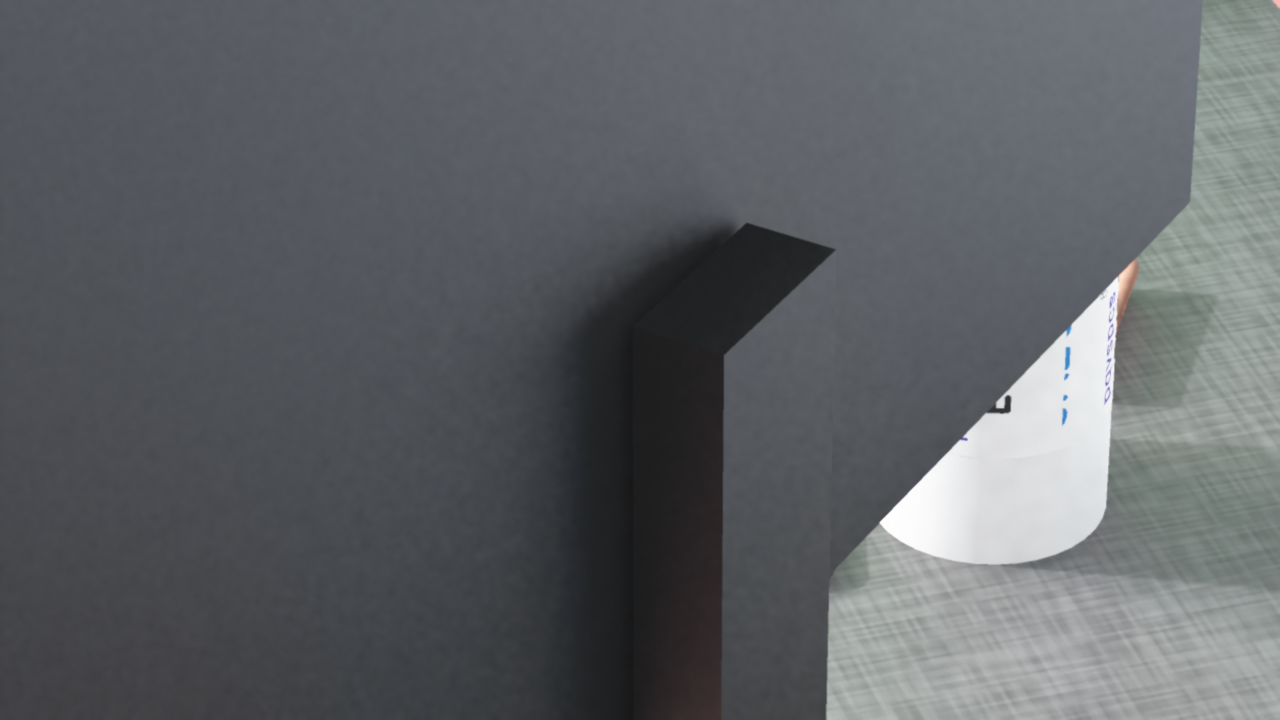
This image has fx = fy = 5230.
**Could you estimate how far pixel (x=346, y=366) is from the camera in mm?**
1123 mm

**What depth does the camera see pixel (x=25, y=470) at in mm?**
1021 mm

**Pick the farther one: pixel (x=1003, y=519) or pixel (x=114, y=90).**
pixel (x=1003, y=519)

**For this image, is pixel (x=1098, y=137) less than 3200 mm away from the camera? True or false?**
true

